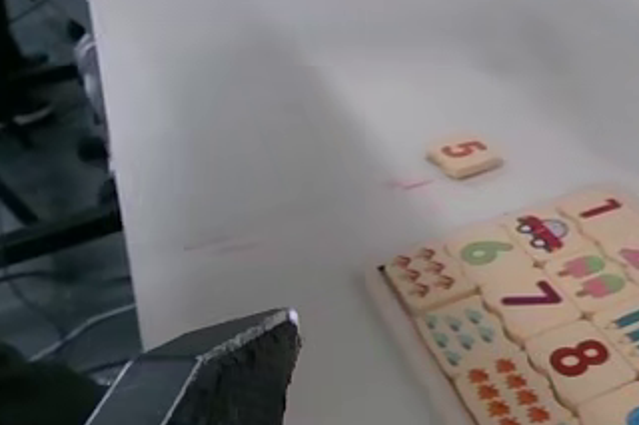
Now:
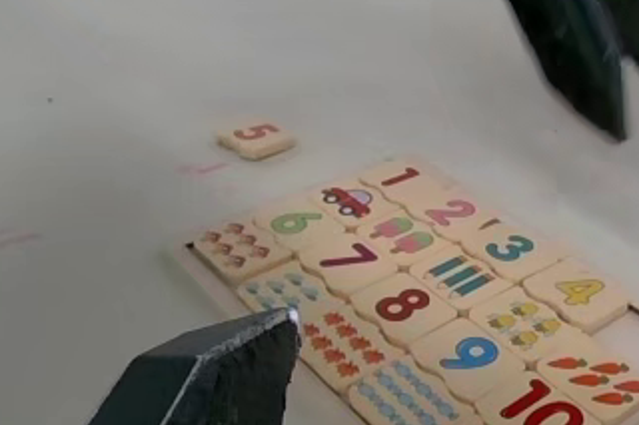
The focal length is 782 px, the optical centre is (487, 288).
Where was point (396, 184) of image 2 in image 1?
[595, 216]
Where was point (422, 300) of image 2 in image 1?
[600, 354]
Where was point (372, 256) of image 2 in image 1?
[556, 297]
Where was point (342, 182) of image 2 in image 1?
[539, 210]
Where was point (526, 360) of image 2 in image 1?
out of view
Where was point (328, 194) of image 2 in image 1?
[523, 223]
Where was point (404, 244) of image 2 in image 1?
[591, 287]
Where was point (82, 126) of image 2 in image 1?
[307, 137]
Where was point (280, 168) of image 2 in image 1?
[480, 191]
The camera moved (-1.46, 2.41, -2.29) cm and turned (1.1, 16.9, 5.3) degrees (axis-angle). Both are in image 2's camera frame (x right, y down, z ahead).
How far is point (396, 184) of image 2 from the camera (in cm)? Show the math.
Match in image 1: (595, 216)
Lens distortion: small
Corrected for the turn = (595, 216) rotated by (-1.1, -16.9, -5.3) degrees = (356, 232)
Disparity in y = 232 - 184 = 48 px
Pixels from centre = 232 - 288 = -56 px
Depth = (focal length * move down - pixels from centre * move ahead) / disparity = (782 * 2.41 - (-56) * (-2.29)) / 48 = (1884.62 - 128.24) / 48 = 1756.38 / 48 = 36.6 cm
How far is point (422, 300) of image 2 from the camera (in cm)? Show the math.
Match in image 1: (600, 354)
Lens distortion: small
Corrected for the turn = (600, 354) rotated by (-1.1, -16.9, -5.3) degrees = (374, 369)
Disparity in y = 369 - 300 = 69 px
Pixels from centre = 369 - 288 = 81 px
Depth = (focal length * move down - pixels from centre * move ahead) / disparity = (782 * 2.41 - 81 * (-2.29)) / 69 = (1884.62 - (-185.49)) / 69 = 2070.11 / 69 = 30.0 cm
